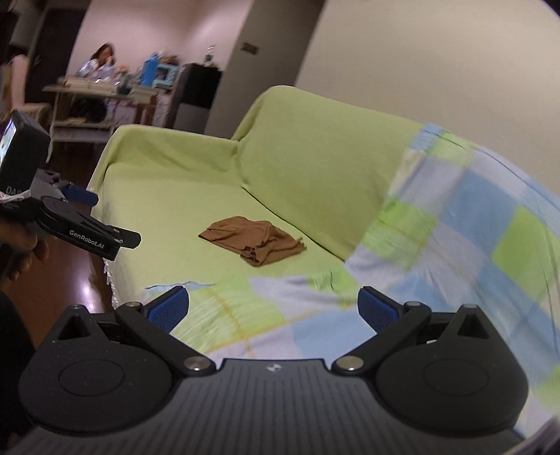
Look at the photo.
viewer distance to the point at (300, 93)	98 cm
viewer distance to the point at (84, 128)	174 cm
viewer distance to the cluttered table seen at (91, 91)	160 cm
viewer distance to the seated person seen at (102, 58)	208 cm
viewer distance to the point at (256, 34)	196 cm
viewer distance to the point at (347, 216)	73 cm
